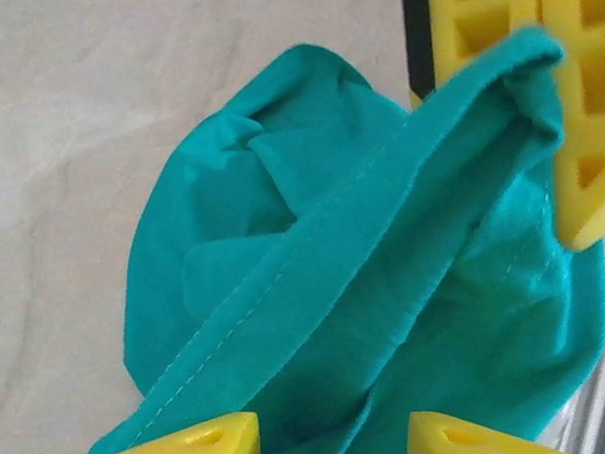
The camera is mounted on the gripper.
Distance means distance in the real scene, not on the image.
<question>Next, the distance between point (x=490, y=444) and point (x=230, y=15).</question>
<answer>approx. 51 cm</answer>
<question>Next, the distance between point (x=65, y=124) and point (x=594, y=141).</question>
<answer>approx. 48 cm</answer>
<question>Next, the distance between point (x=492, y=183) and point (x=474, y=393).</question>
<answer>approx. 5 cm</answer>
<question>Along the optical axis, what's the offset from point (x=474, y=393) to point (x=230, y=15)?</question>
<answer>approx. 40 cm</answer>
<question>Estimate how far from the lens point (x=72, y=49) is.</question>
<answer>approx. 51 cm</answer>
